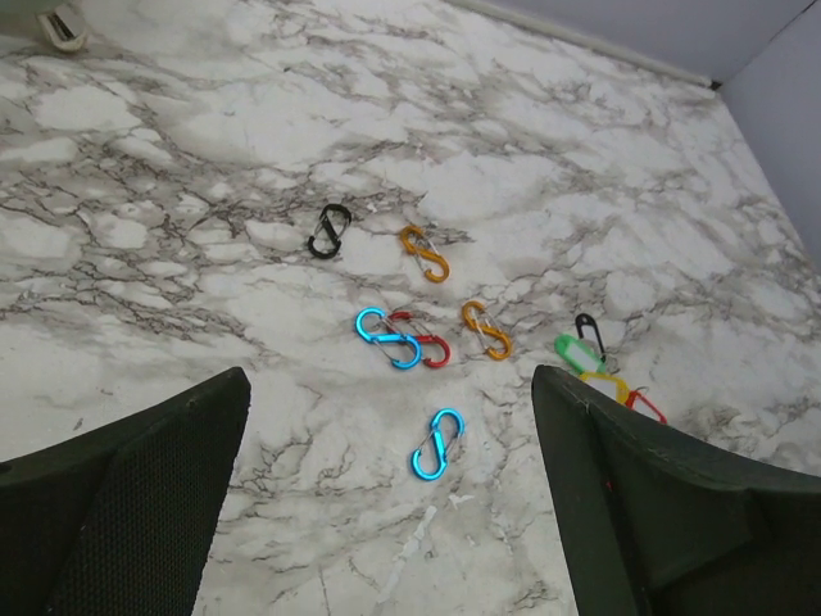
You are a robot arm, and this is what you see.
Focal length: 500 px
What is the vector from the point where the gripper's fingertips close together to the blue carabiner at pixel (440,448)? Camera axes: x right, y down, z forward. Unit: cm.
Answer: [2.4, 6.8, 17.7]
